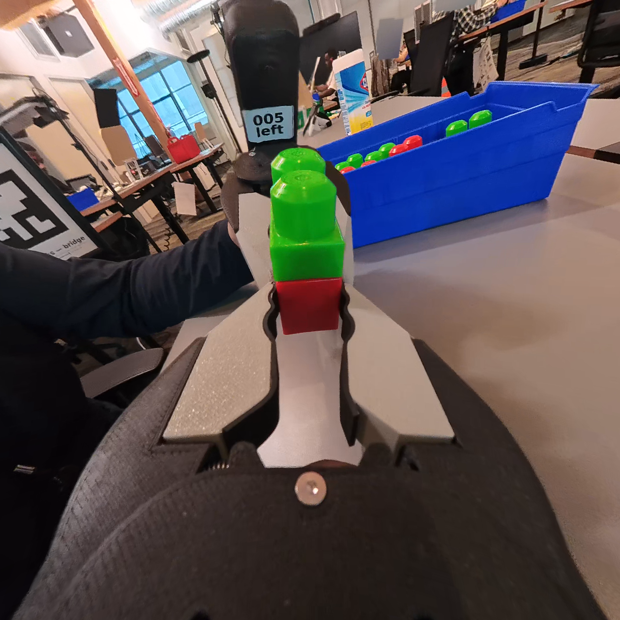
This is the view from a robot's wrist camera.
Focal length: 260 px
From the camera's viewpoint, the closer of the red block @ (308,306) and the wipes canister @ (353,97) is the red block.
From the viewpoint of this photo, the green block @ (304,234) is 106 millimeters away.
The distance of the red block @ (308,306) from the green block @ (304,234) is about 36 millimeters.
